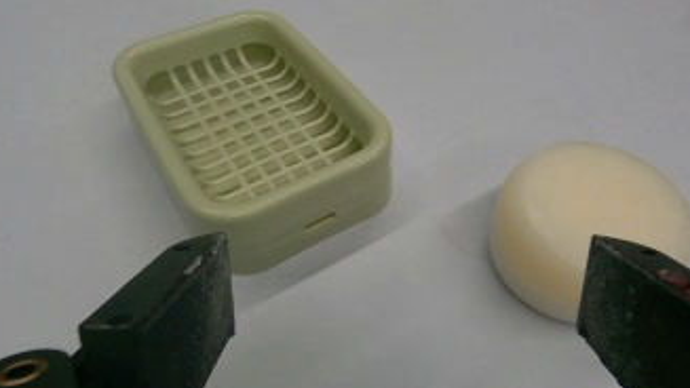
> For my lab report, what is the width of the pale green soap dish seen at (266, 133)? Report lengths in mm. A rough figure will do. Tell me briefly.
It measures about 85mm.
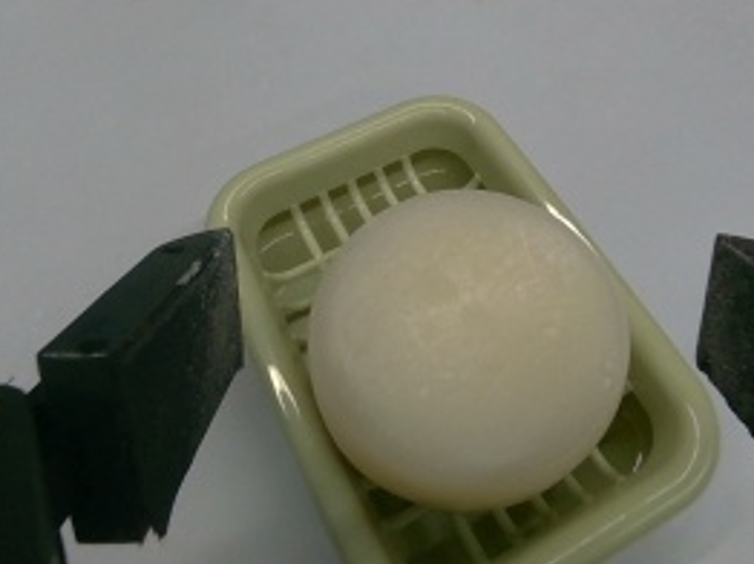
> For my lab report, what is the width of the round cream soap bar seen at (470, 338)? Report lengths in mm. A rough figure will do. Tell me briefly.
It measures about 64mm.
